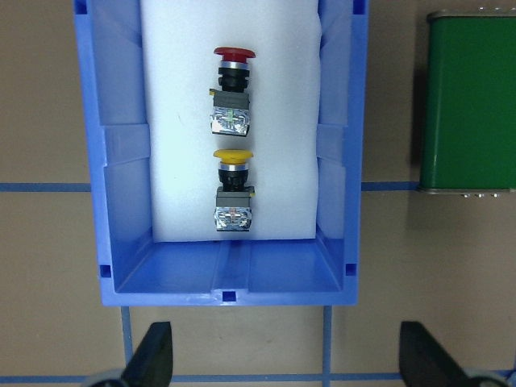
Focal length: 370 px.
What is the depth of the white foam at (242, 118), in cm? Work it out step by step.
Actual size ≈ 16.7 cm
Opposite edges: (148, 120), (317, 117)
Apparent size = √((317 - 148)² + (120 - 117)²) = 169 px
Depth = focal length × actual size / apparent size = 370 × 16.7 / 169 = 36.6 cm
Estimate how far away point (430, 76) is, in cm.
33.6
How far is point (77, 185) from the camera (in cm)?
41.5
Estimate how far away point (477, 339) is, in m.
0.46
